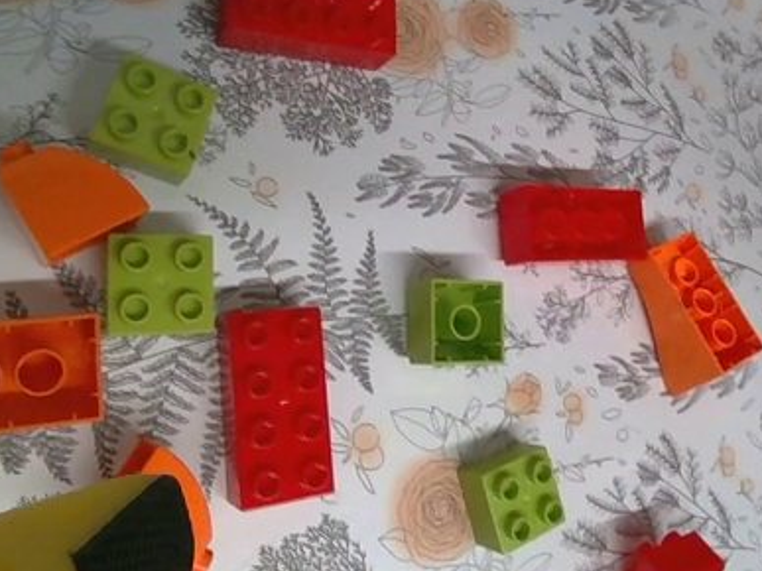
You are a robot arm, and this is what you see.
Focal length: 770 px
In this image, would the green brick at <156, 113> be right or left of the red studded plastic brick at <296, 8>?
Answer:
Left.
Toward the green brick at <156, 113>, does the red studded plastic brick at <296, 8> need to move up or down in the image?
Answer:
Down.
